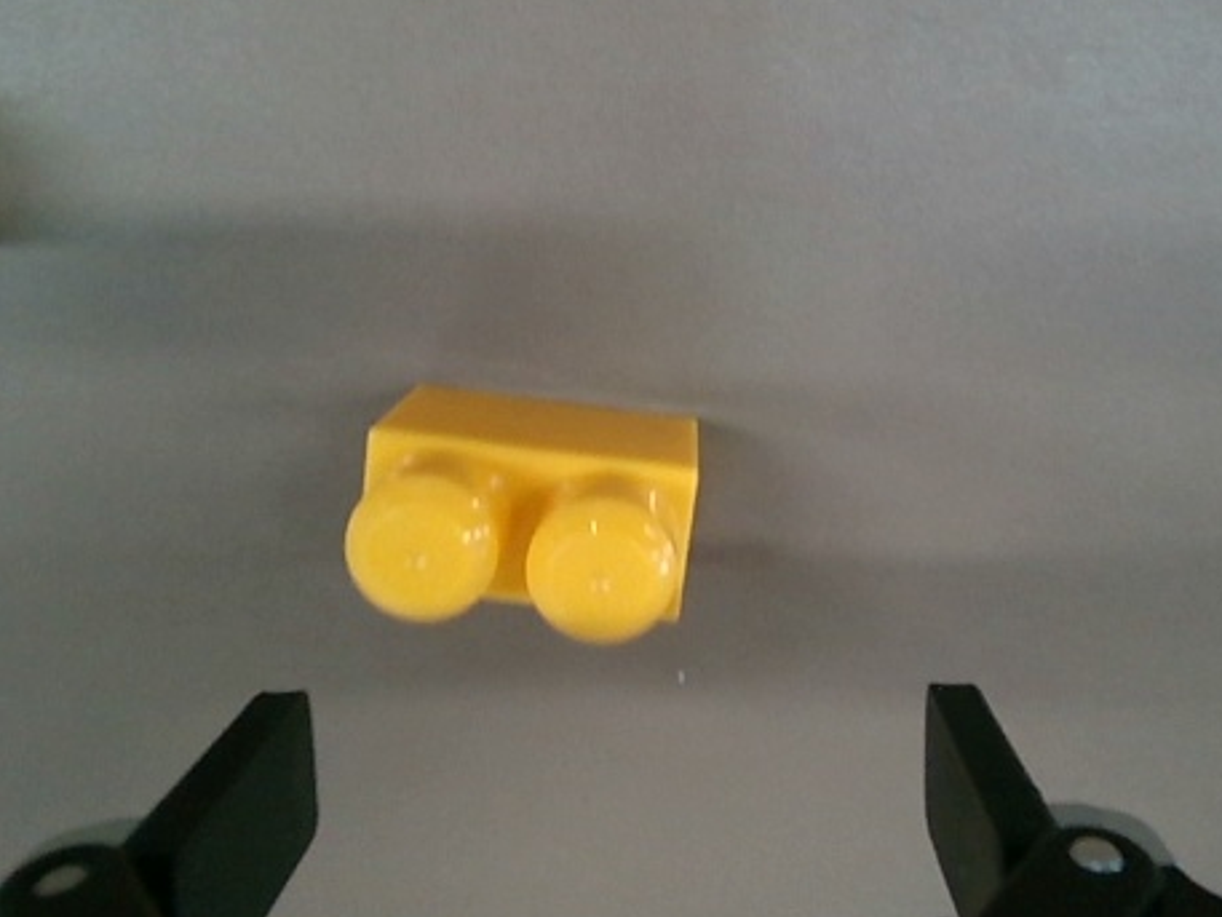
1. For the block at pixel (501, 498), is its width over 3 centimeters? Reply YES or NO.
YES
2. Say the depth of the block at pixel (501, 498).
About 19.2 centimeters from the camera.
